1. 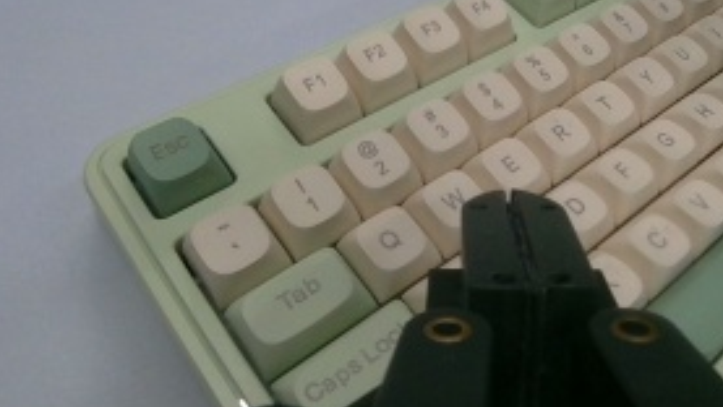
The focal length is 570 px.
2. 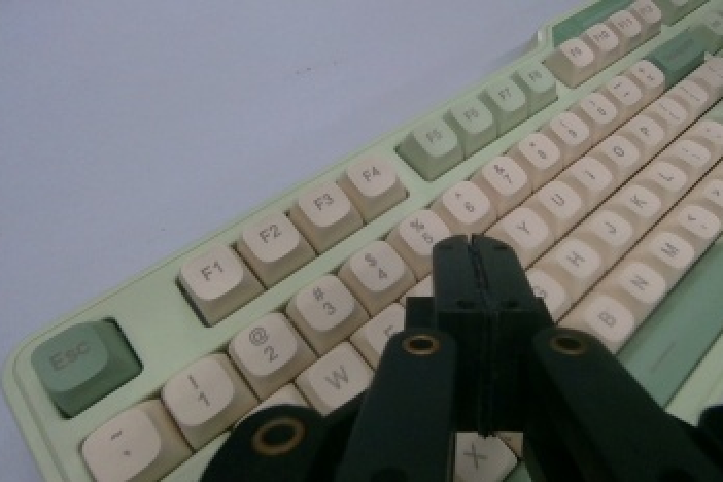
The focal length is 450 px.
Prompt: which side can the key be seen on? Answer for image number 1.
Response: left

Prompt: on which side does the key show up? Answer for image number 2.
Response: left

